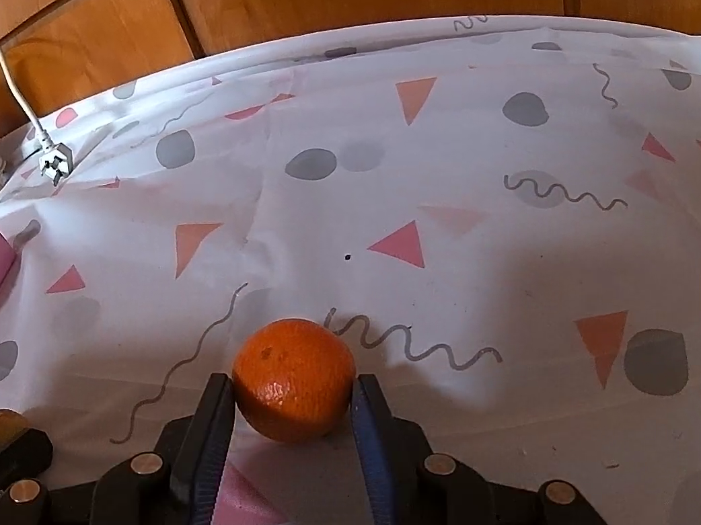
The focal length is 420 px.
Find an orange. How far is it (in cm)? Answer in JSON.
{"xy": [294, 371], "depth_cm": 11.2}
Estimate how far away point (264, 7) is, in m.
0.338
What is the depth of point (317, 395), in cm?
11.0
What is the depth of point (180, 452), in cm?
8.2
